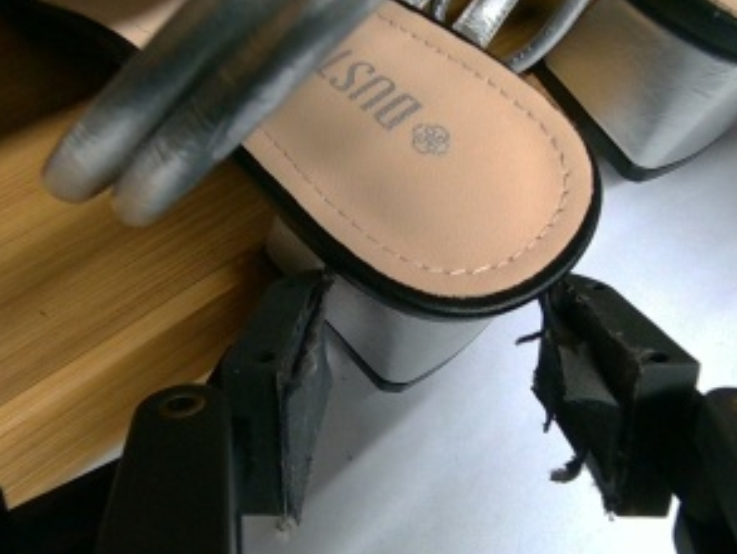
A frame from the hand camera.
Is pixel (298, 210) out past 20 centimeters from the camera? No
